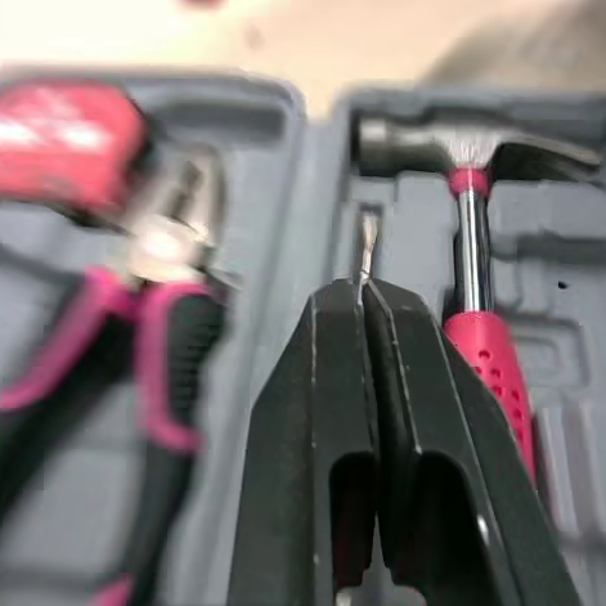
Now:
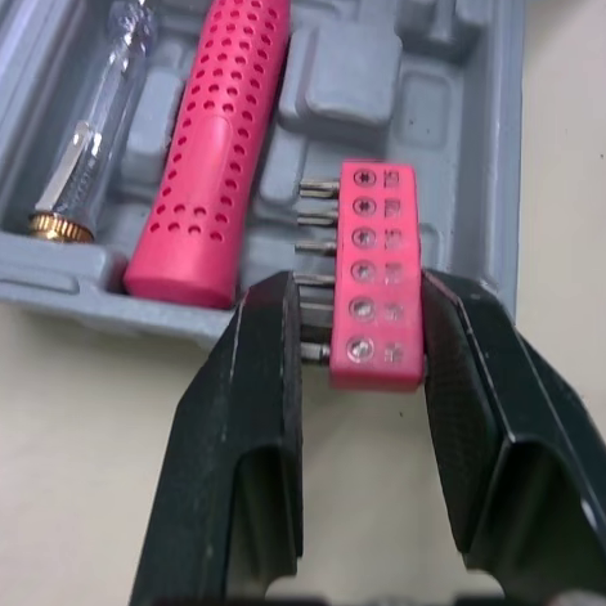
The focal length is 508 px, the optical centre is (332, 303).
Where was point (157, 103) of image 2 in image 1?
hidden
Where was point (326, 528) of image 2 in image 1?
out of view
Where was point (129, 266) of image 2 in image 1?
out of view
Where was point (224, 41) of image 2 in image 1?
hidden
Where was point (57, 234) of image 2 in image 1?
out of view
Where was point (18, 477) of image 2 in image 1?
out of view
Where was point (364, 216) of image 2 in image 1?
out of view
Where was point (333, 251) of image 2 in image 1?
out of view
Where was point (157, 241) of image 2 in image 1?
out of view
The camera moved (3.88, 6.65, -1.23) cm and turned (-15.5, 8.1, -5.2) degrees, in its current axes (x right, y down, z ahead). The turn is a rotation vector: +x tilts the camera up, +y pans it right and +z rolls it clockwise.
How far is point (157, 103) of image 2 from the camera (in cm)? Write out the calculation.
Same point in image 1: hidden, so can't triangulate
Estimated depth ~ 12.8 cm
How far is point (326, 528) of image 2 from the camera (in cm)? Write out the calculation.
Same point in image 1: out of view, so can't triangulate
Estimated depth ~ 10.6 cm
